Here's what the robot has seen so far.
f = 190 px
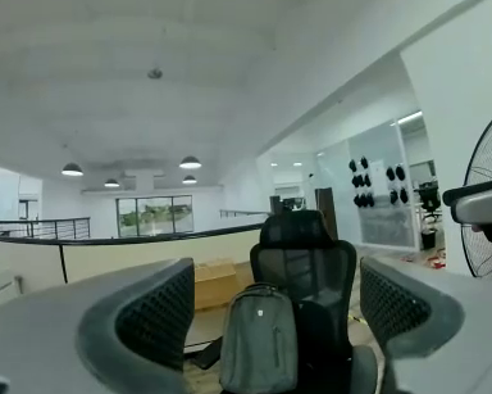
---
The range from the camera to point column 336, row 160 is 413 cm.
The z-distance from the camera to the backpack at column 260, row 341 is 73 cm.
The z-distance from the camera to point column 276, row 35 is 228 cm.
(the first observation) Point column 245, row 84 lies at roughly 344 cm from the camera.
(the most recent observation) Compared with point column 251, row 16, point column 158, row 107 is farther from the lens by 197 cm.
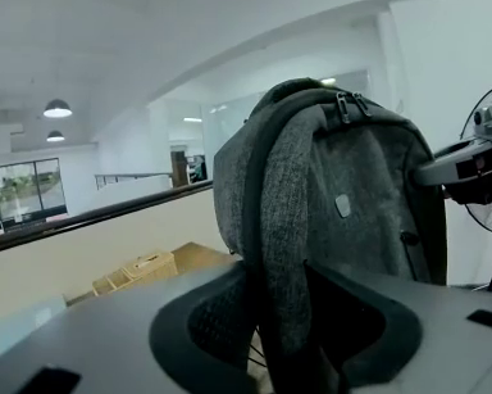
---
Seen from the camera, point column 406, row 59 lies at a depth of 75 cm.
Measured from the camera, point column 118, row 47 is 282 cm away.
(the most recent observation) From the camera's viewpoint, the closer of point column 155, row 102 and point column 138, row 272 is point column 138, row 272.
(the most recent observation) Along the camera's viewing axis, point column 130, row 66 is 271 cm out.
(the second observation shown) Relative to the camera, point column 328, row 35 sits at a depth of 234 cm.
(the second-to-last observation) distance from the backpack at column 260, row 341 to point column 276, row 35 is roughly 342 cm
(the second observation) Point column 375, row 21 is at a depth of 184 cm.
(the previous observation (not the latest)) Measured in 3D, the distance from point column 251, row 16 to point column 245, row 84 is 152 cm.
